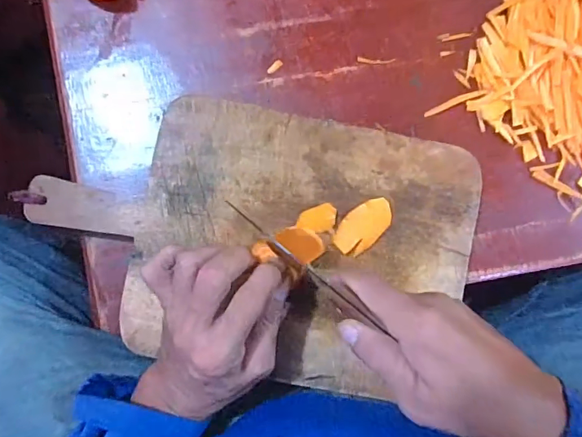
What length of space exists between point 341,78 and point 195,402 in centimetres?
31.3

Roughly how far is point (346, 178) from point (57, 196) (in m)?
0.256

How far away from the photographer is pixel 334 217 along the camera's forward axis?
39.9 centimetres

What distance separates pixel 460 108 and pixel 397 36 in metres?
0.092

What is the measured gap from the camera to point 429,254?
40.7 centimetres

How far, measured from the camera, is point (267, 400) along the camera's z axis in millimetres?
396

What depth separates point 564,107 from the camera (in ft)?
1.395

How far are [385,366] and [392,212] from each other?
0.157m

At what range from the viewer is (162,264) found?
0.330 m

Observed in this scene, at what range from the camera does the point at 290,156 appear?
40.2 centimetres

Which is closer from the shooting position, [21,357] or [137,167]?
[21,357]

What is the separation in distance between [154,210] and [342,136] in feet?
0.583

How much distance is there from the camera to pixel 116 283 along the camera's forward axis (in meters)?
0.416

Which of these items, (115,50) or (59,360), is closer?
(59,360)

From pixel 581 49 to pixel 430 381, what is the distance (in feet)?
1.099

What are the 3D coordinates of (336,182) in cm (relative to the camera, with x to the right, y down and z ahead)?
(4.1, -3.3, 40.3)

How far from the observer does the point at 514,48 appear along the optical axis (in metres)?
0.428

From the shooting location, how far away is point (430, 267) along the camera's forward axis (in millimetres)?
406

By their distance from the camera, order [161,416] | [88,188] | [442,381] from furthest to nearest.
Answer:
1. [88,188]
2. [161,416]
3. [442,381]

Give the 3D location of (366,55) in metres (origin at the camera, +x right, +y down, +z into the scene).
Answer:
(0.073, -0.158, 0.437)

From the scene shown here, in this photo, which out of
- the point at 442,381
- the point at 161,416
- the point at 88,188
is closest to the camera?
the point at 442,381

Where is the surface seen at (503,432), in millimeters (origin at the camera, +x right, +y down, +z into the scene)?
(124, 124, 263)
